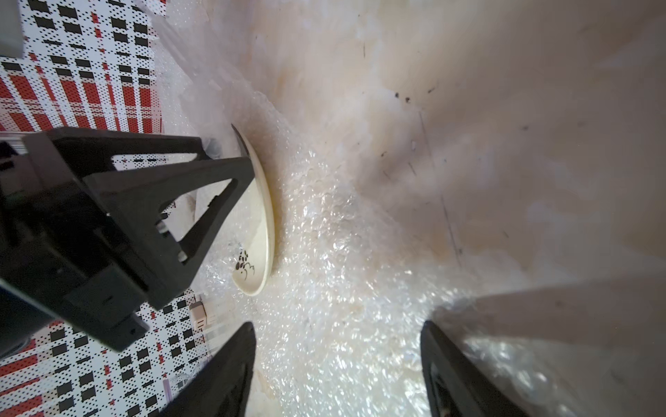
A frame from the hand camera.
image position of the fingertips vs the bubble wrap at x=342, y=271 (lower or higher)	lower
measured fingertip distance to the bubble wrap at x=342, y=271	4.6 centimetres
